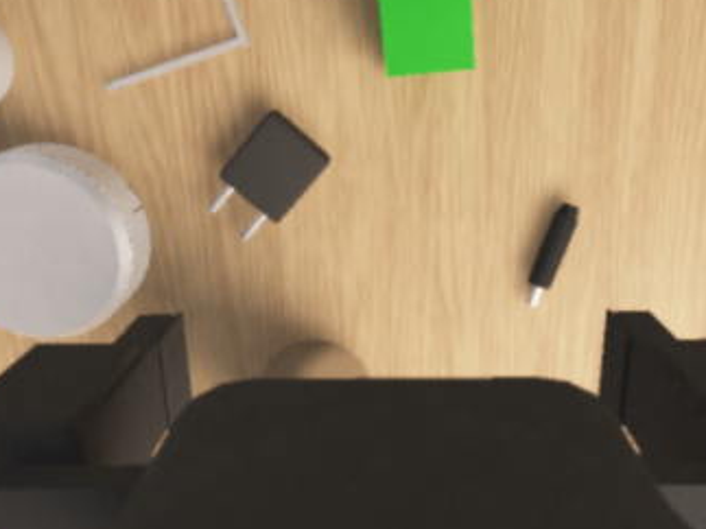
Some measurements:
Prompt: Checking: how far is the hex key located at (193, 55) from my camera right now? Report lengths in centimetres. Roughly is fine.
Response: 32 cm.

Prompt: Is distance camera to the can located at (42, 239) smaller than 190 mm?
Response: No.

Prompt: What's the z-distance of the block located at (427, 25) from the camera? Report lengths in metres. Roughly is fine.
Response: 0.28 m.

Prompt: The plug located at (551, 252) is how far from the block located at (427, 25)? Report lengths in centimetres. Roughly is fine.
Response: 12 cm.

